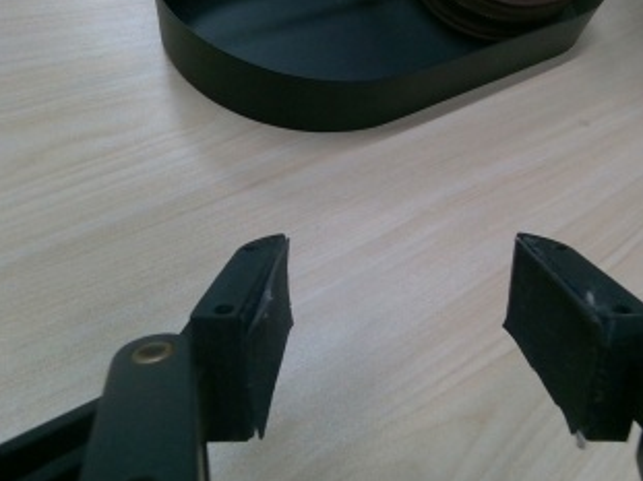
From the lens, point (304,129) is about 21 cm away.
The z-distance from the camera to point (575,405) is 7 cm.
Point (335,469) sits 13 cm from the camera.
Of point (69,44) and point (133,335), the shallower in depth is point (133,335).
